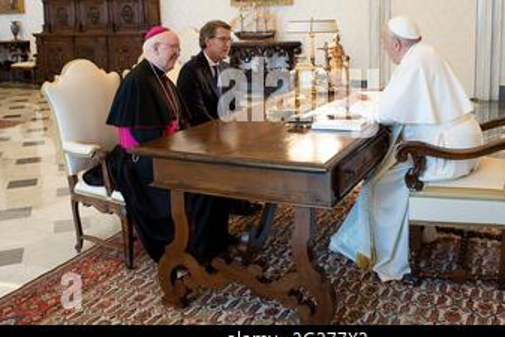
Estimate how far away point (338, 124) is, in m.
2.910
